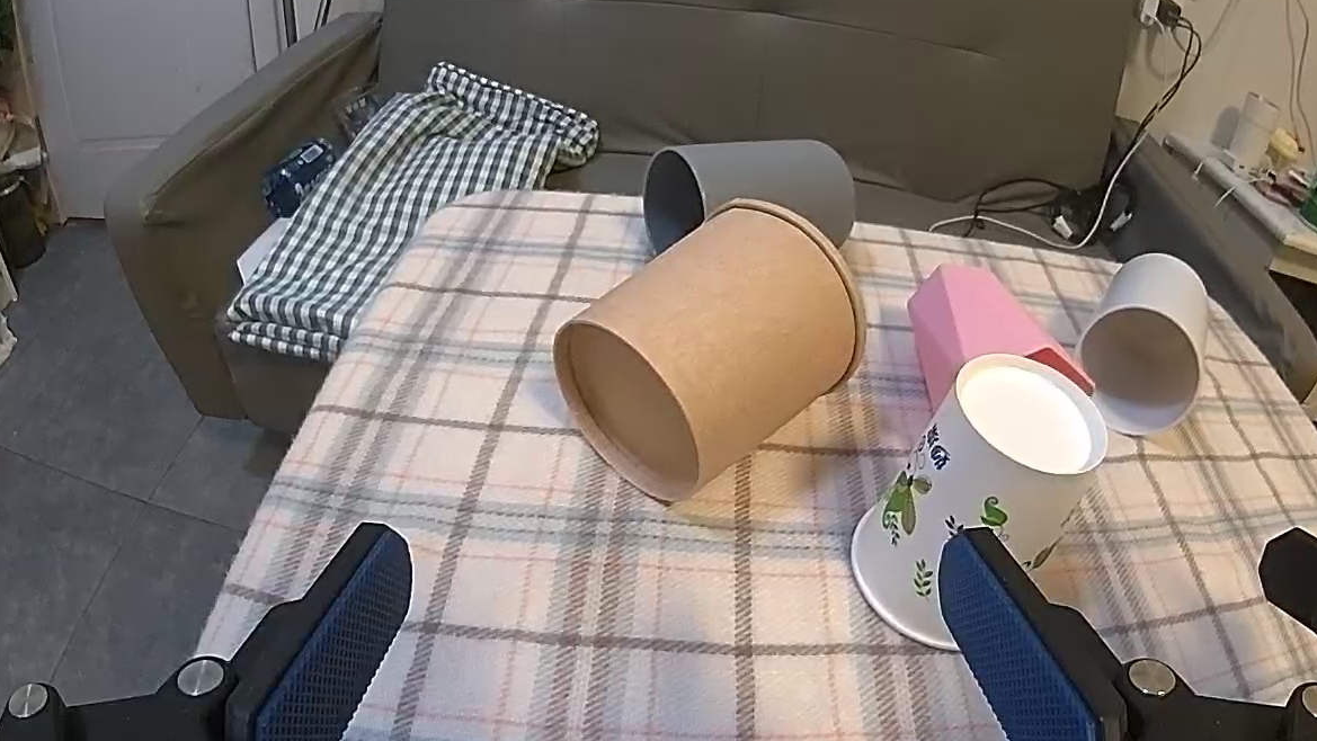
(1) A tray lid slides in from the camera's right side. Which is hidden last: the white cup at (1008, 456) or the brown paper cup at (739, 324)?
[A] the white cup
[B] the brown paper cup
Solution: [B]
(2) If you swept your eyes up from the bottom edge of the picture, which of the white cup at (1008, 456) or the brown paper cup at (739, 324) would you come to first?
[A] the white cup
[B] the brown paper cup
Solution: [A]
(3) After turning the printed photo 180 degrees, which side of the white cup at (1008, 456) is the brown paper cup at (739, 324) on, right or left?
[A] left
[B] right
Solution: [B]
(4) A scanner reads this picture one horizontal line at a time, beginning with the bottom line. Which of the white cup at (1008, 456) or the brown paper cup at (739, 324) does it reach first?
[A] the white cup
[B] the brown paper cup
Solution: [A]
